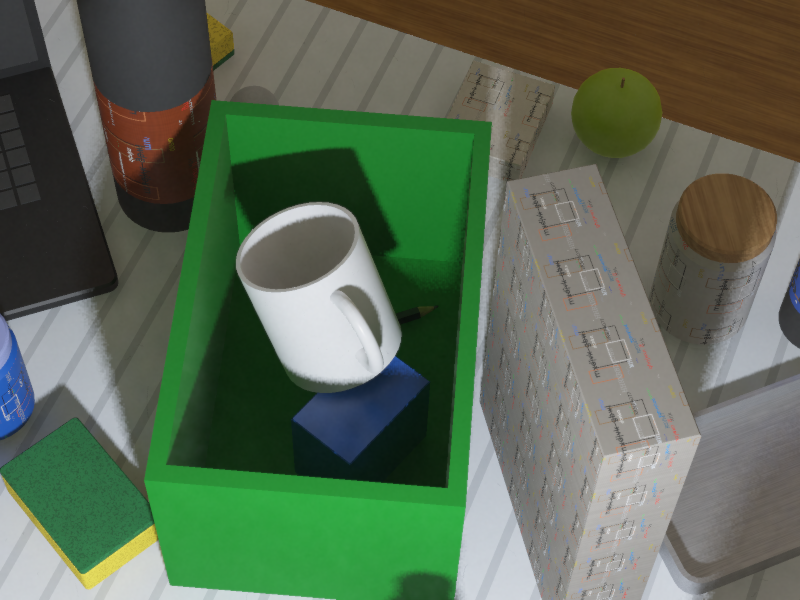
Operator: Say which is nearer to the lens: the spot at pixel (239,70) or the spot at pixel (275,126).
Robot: The spot at pixel (275,126).
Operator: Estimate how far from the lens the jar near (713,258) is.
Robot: 1.22 meters.
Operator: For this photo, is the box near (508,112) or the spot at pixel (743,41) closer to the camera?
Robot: The box near (508,112).
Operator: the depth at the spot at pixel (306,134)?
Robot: 1.23 meters.
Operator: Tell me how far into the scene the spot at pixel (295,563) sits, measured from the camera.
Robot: 1.16 meters.
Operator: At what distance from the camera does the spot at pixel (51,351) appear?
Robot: 1.31 meters.
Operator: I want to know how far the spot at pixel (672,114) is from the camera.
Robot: 2.28 meters.
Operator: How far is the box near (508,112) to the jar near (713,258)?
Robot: 0.26 meters.
